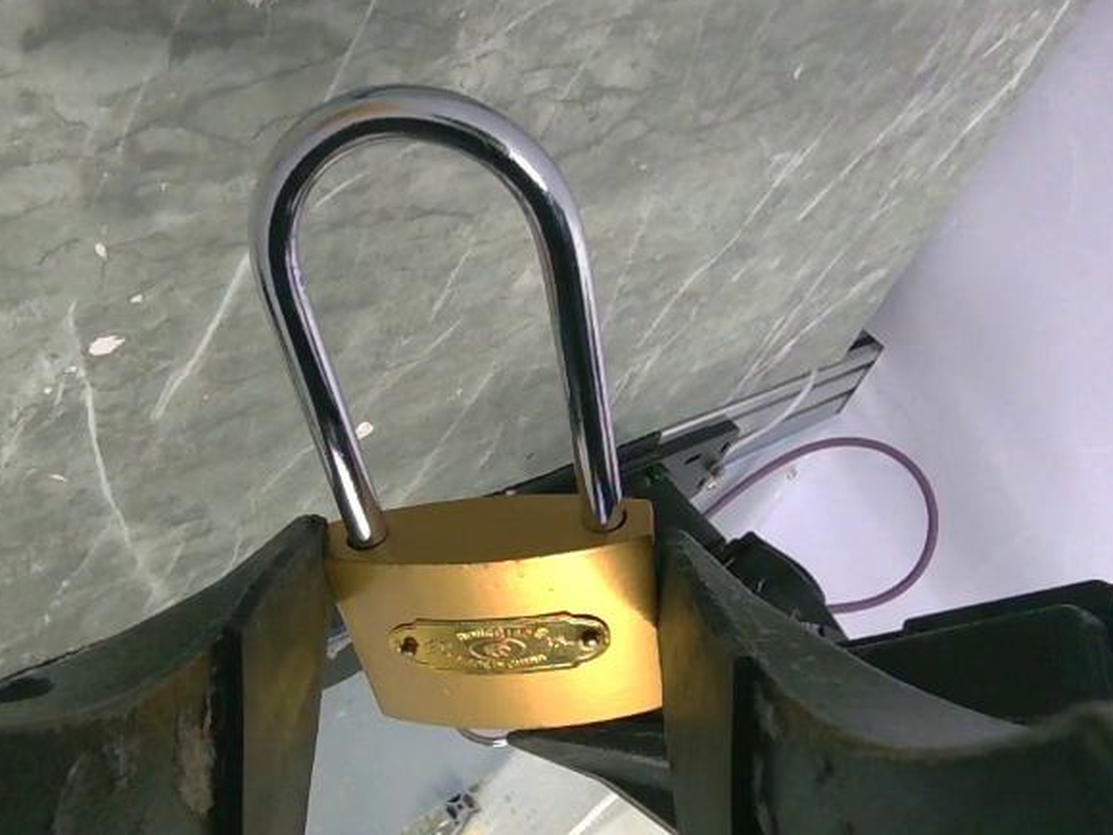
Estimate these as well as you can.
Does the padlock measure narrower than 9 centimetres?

yes

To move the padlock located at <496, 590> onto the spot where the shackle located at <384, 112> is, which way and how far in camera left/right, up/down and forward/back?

left 1 centimetre / up 6 centimetres / back 3 centimetres

